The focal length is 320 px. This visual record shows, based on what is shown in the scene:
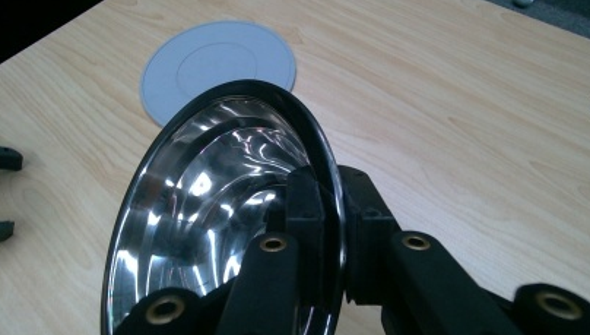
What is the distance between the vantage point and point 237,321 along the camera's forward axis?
52mm

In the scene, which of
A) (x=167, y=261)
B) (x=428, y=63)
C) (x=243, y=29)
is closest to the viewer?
(x=167, y=261)

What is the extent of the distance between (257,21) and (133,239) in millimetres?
297

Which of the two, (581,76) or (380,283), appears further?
(581,76)

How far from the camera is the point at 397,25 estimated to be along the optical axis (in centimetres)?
35.7

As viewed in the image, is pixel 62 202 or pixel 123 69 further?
pixel 123 69

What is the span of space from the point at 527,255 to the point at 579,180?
0.09 meters

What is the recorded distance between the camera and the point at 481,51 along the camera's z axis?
33.3 cm

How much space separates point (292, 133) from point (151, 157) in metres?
0.09

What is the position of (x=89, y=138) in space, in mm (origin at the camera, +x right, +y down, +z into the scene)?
(-196, -28, 304)

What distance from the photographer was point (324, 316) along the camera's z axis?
81 mm

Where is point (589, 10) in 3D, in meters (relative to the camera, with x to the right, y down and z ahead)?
(1.188, -0.631, 1.267)

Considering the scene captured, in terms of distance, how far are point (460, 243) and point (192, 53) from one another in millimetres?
320

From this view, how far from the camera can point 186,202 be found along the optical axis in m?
0.17

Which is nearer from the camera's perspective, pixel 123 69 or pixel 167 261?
pixel 167 261

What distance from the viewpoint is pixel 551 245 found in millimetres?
236

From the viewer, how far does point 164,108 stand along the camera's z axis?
313mm

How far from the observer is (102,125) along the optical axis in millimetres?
311

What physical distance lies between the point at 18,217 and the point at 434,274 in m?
0.33

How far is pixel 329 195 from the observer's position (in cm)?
9.1

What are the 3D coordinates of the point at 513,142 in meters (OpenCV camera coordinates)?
(0.195, -0.022, 0.279)

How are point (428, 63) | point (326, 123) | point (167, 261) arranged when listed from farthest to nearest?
point (428, 63) > point (326, 123) > point (167, 261)
